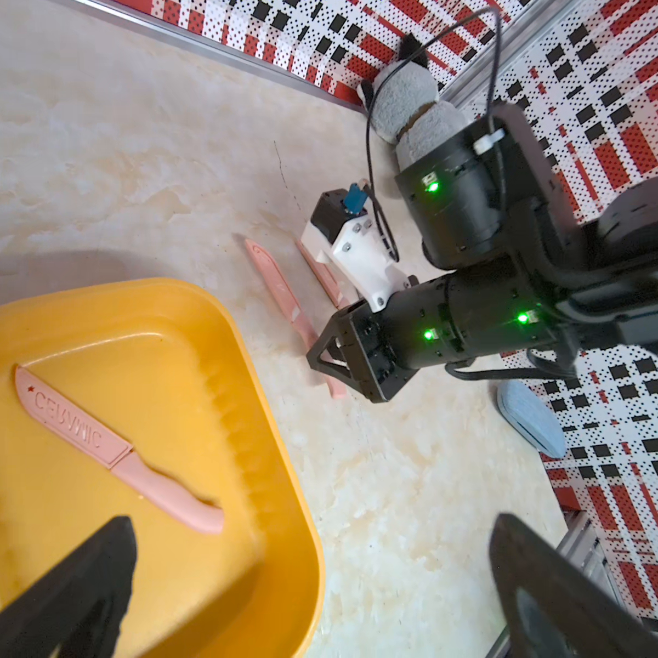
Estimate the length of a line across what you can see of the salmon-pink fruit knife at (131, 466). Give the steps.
Physical size ≈ 16.9 cm
Opposite edges: (14, 382), (220, 530)
Apparent size = √((220 − 14)² + (530 − 382)²) = 254 px
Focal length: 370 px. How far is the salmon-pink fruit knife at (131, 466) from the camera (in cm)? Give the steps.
Distance from the camera = focal length × physical size / apparent size = 370 × 16.9 / 254 = 24.6 cm
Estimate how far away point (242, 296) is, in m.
0.362
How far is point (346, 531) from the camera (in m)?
0.346
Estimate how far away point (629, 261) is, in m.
0.166
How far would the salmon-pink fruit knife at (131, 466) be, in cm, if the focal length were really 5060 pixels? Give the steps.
Distance from the camera = focal length × physical size / apparent size = 5060 × 16.9 / 254 = 336.7 cm
